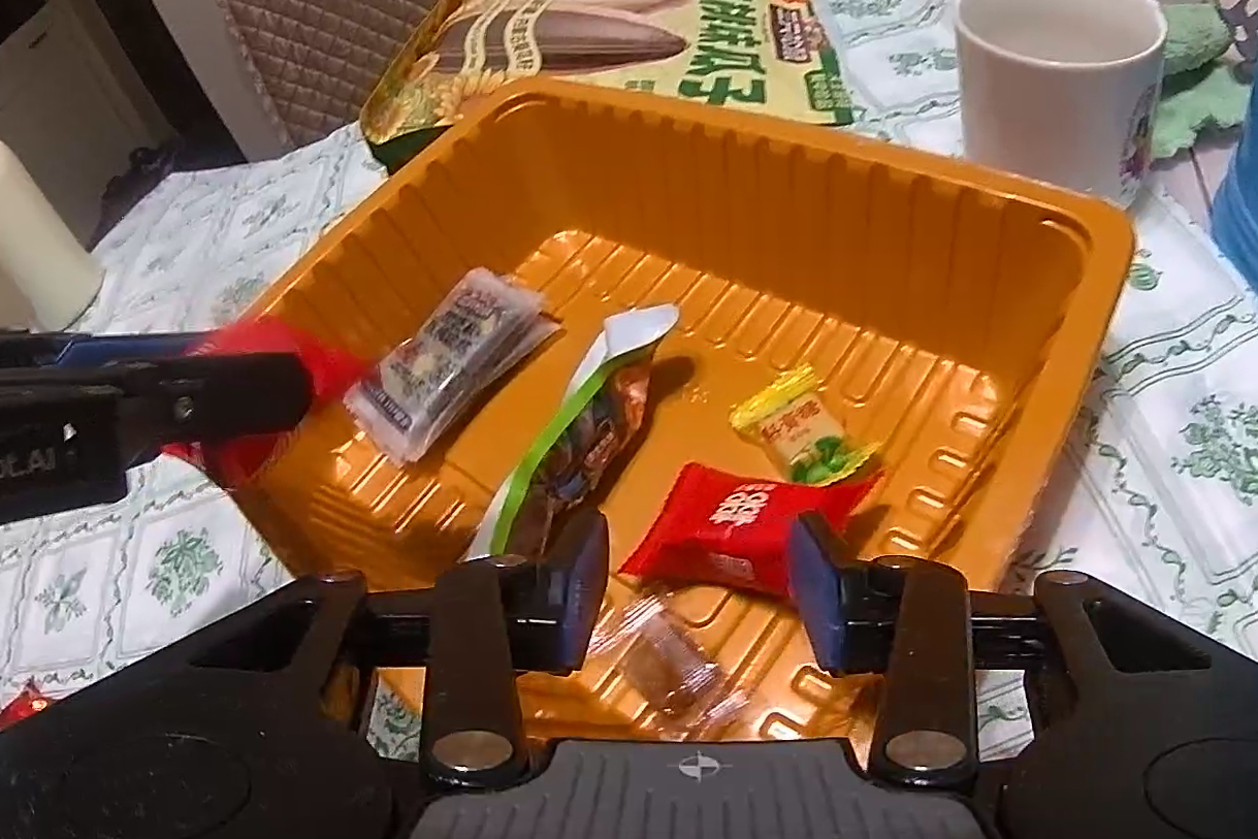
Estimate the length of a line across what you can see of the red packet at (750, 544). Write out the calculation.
Physical size ≈ 3.4 cm
Endpoints: (750, 478), (750, 594)
Size in pixels = 594 − 478 = 116 px
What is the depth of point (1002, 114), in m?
0.25
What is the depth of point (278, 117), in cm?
99.8
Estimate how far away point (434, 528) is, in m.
0.26
